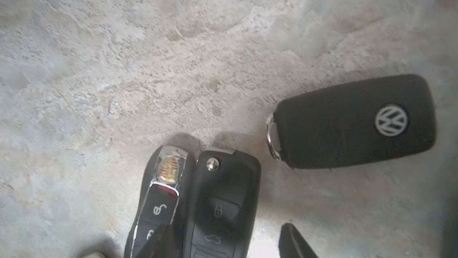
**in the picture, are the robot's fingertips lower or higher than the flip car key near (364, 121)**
The robot's fingertips are lower in the picture.

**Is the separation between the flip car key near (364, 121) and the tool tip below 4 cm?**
No

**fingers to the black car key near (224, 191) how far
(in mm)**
I'd put it at 20 mm.

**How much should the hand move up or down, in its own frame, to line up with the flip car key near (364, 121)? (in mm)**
It's 38 mm up.

